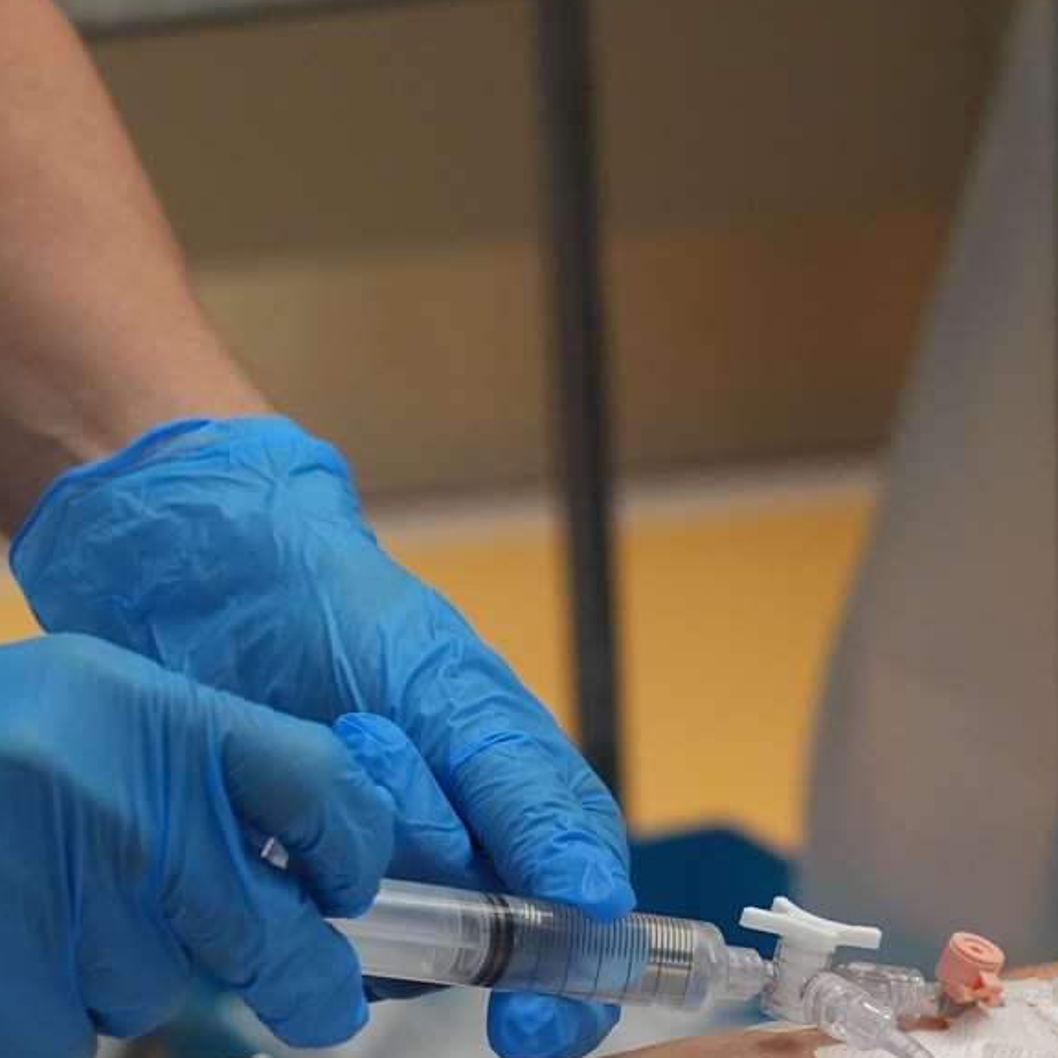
| farther from viewpoint the point at (272, 568) vs the point at (103, 853) | the point at (272, 568) |
| distance between the syringe at (546, 948) and the point at (500, 741) | 52 mm |
| distance the point at (125, 823) to the point at (272, 568) | 134 mm |
| the syringe distance from lens | 736 mm |
